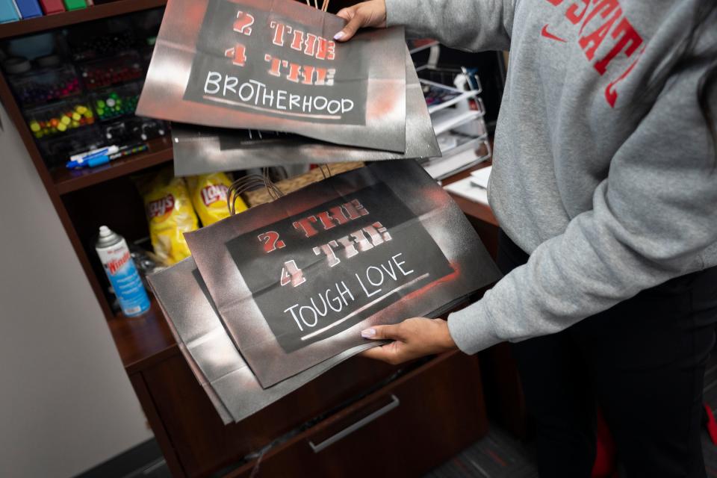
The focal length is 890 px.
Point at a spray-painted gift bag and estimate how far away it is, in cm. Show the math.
Position in the image: (337, 265)
Edge pixels: (214, 301), (470, 225)
Apparent size = sqrt((470 - 214)^2 + (301 - 225)^2) = 267 px
Actual size ≈ 41.6 cm
Depth = focal length * actual size / apparent size = 890 * 41.6 / 267 = 138.7 cm
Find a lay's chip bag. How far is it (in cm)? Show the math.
Position in the image: (168, 215)
Edge pixels: (161, 170), (175, 262)
Apparent size = sqrt((175 - 161)^2 + (262 - 170)^2) = 93 px
Actual size ≈ 18.4 cm
Depth = focal length * actual size / apparent size = 890 * 18.4 / 93 = 176.1 cm
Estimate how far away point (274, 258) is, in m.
1.380
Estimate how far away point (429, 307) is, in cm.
137.0
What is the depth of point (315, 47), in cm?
139.5
